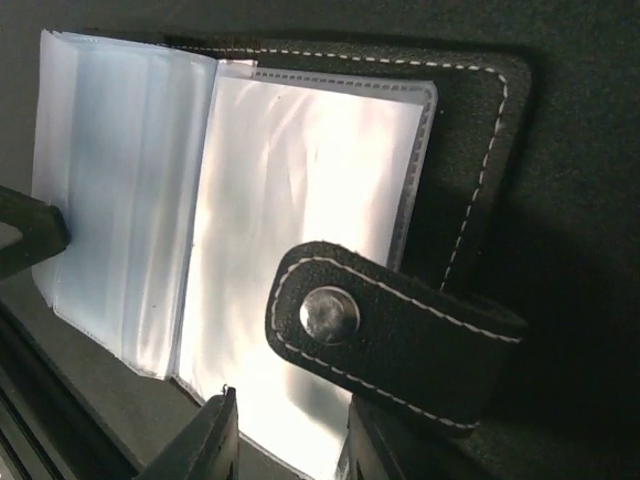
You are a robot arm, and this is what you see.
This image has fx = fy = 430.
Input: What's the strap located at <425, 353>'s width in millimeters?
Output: 20 mm
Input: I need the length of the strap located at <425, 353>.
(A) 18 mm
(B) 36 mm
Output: B
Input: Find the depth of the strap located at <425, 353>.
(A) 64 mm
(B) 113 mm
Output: A
